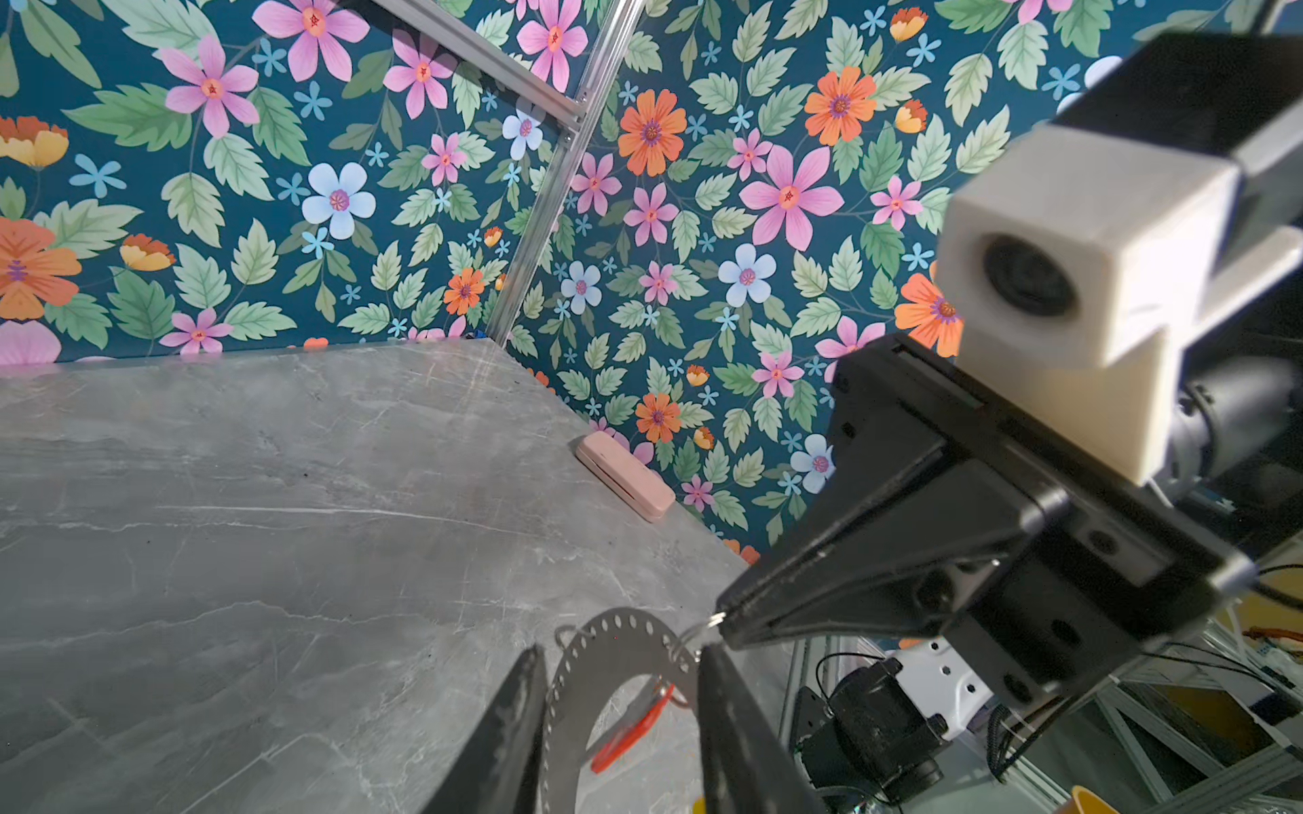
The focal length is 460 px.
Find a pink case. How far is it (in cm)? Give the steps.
Pixel: (604, 456)
Edges: (585, 437), (666, 510)
Span in the image = √((666 − 585)² + (510 − 437)²) = 109 px
Actual span ≈ 16.0 cm
Distance = focal length × actual span ÷ span in the image = 460 × 16.0 ÷ 109 = 67.5 cm
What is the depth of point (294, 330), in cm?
59.7
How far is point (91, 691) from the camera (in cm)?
26.5
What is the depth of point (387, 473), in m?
0.500
